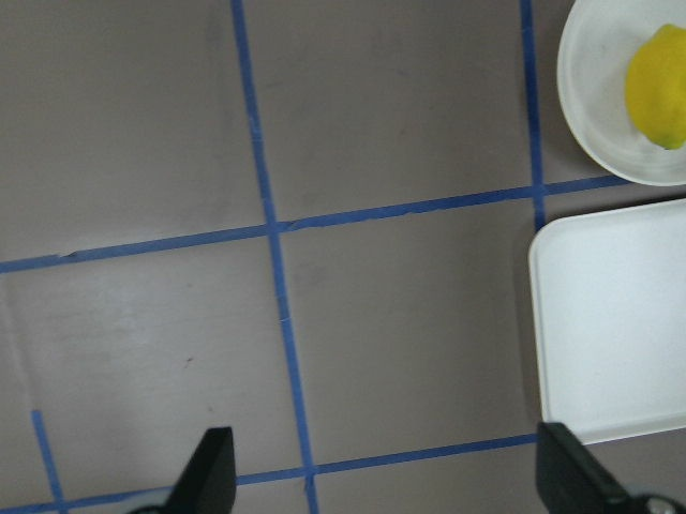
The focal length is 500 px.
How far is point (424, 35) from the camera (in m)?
0.415
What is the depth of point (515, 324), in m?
0.465
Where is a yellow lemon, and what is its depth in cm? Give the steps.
Location: (656, 87)
Edges: (655, 33), (655, 144)
Size in the image = 144 - 33 = 111 px
True size: about 8.8 cm
Distance from the camera = focal length * true size / size in the image = 500 * 8.8 / 111 = 39.6 cm
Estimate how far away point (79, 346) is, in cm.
45.9
